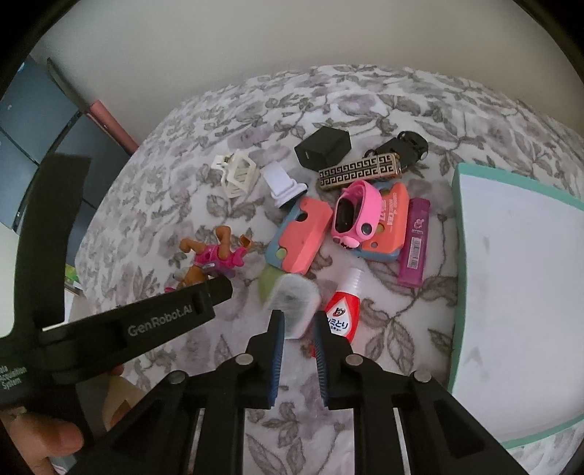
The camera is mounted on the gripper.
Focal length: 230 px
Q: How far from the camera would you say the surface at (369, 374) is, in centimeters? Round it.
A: 7
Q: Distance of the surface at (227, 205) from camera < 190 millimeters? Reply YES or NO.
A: NO
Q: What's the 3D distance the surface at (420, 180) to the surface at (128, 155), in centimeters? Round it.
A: 171
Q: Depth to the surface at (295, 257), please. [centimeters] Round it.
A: 18
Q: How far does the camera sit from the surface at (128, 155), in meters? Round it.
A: 1.12
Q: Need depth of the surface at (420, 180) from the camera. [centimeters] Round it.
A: 19
